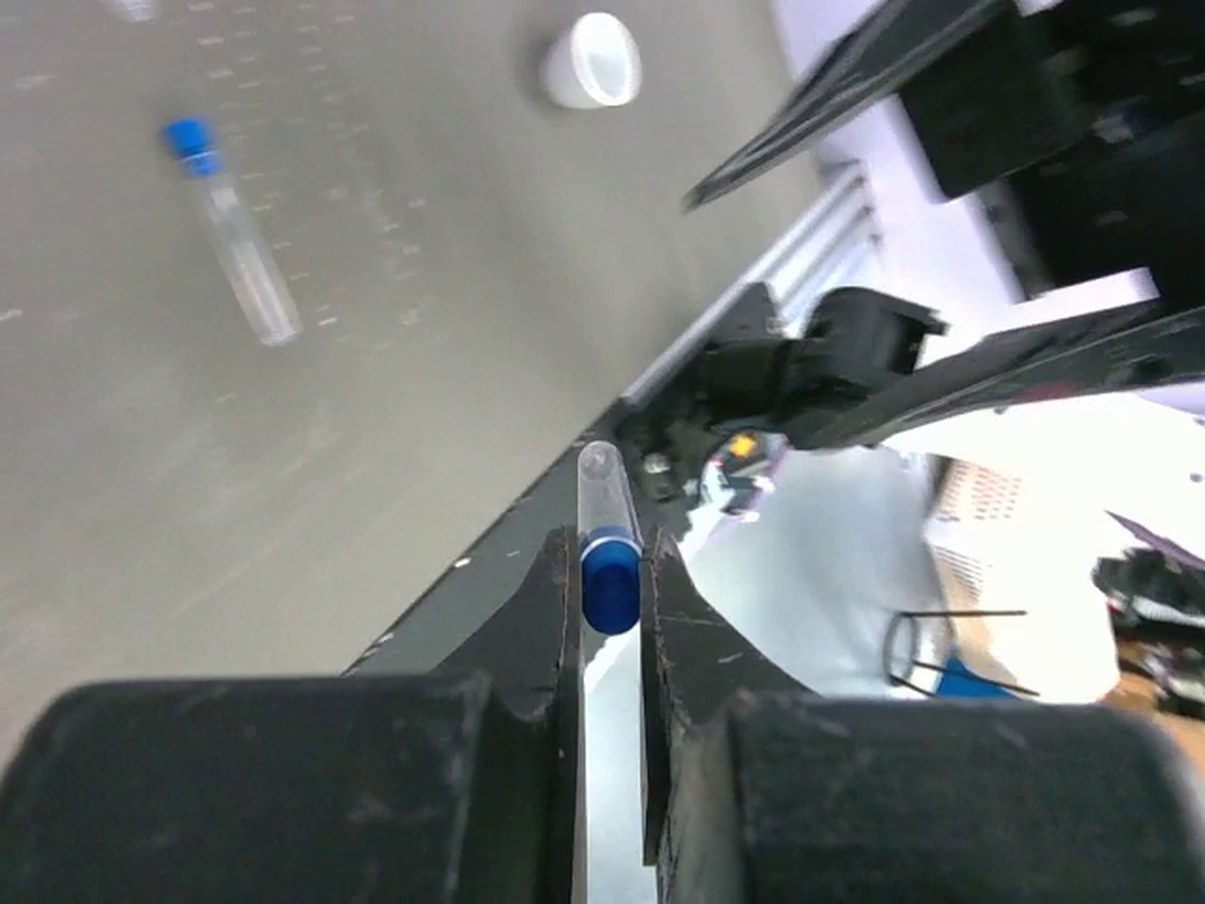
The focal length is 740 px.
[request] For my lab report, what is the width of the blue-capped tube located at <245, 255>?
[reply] Edge to edge, the blue-capped tube located at <245, 255> spans 0.7 inches.
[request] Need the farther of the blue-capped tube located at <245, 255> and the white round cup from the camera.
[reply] In this photo, of the blue-capped tube located at <245, 255> and the white round cup, the more distant one is the white round cup.
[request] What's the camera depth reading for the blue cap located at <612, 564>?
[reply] From the lens, the blue cap located at <612, 564> is about 4.6 inches away.
